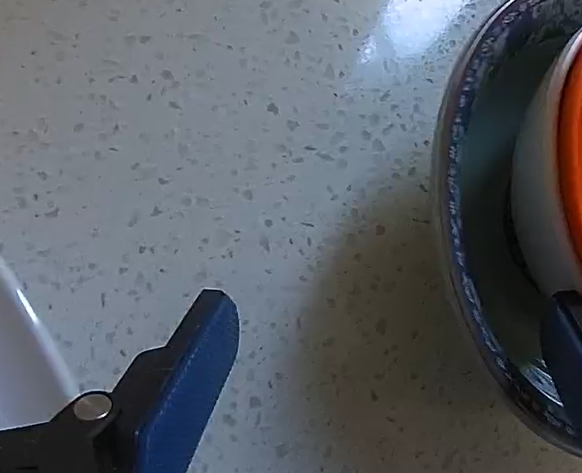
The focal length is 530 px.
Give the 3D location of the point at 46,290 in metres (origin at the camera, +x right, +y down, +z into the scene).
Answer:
(-0.068, 0.016, 0.137)

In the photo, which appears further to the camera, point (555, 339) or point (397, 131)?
point (397, 131)

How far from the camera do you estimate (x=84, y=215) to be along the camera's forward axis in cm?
14.1

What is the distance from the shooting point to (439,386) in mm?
151

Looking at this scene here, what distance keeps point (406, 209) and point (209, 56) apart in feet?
0.24

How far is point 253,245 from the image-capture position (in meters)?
0.14

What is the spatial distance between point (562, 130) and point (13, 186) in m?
0.14

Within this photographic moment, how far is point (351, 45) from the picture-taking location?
0.15m

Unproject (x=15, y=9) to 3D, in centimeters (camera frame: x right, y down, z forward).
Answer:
(-9.6, -7.0, 14.9)

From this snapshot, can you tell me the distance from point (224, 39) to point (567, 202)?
0.11 m

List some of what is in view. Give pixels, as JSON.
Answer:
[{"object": "blue plate", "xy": [475, 127]}]

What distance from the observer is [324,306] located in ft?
0.49

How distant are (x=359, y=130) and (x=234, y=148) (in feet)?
0.12

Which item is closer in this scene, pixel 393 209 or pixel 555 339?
pixel 555 339

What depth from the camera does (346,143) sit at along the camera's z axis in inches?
5.97

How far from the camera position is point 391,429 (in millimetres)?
149

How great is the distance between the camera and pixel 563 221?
0.09m
